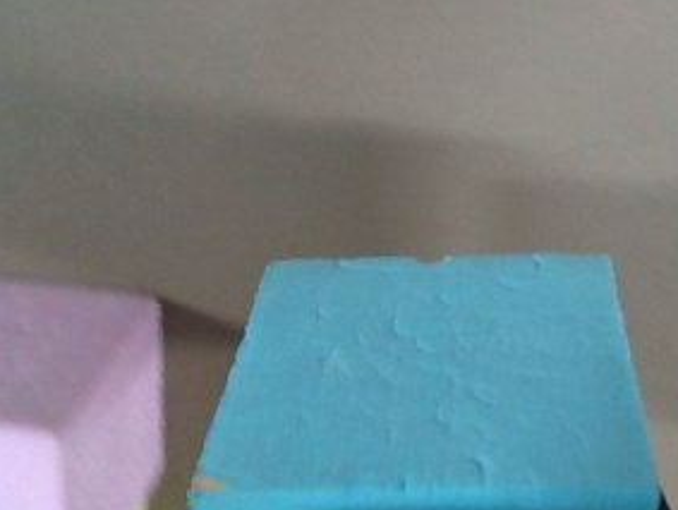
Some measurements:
Prompt: Guess how far the spot at 533,152 is from the lens. Measure in inches. Round it. Use a full sentence.
Response: The camera's distance to the spot at 533,152 comes out to 9 in.

Prompt: How far apart are the spot at 674,75 and the spot at 422,307 in real space, point to point? Measure in inches. Round it. Use a full sentence.
Response: The distance of the spot at 674,75 from the spot at 422,307 is about 4 in.

Prompt: Between the spot at 626,17 and the spot at 135,307, what's the distance? Measure in inches. Round it. Use a full sentence.
Response: As the crow flies, the spot at 626,17 to the spot at 135,307 is 6 in.

